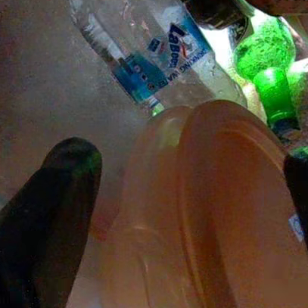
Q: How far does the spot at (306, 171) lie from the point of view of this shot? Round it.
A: 3 inches
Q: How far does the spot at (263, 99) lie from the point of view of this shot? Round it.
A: 13 inches
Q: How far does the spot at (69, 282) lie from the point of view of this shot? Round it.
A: 3 inches
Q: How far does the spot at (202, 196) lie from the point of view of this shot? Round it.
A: 4 inches
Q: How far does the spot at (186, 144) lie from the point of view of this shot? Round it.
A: 4 inches
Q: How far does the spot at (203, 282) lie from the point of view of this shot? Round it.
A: 3 inches
